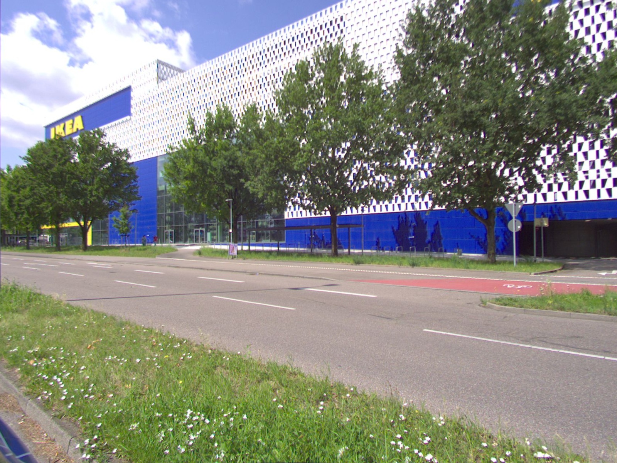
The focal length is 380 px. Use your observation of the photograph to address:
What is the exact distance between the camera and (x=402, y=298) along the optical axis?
10.9 meters

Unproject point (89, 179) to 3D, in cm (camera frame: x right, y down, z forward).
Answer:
(-2681, -618, 4636)

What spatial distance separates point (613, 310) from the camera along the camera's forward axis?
26.8ft

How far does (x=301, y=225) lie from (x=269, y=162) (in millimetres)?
20689

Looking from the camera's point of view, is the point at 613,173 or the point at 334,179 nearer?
the point at 334,179

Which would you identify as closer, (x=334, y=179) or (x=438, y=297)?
(x=438, y=297)

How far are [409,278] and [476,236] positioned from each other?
22.7m

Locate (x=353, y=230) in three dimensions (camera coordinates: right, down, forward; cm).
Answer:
(504, -9, 4376)

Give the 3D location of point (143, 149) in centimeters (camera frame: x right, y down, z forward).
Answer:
(-3018, -1444, 6925)

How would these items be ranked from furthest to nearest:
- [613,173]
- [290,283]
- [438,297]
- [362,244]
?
[362,244] → [613,173] → [290,283] → [438,297]

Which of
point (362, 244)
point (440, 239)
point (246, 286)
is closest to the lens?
point (246, 286)

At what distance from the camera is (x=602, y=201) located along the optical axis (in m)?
31.0

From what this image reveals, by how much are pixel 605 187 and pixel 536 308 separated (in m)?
28.9

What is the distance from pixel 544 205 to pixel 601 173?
4420mm

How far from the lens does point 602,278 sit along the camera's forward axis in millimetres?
15134

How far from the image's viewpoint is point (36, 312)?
6320 millimetres

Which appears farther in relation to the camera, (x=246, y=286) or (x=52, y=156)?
(x=52, y=156)

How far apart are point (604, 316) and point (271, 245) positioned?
1741 inches

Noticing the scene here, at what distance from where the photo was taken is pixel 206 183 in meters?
34.0

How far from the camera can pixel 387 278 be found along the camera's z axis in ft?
55.8

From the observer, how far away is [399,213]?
40640mm

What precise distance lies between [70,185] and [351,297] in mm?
42609

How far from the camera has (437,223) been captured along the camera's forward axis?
3828 centimetres
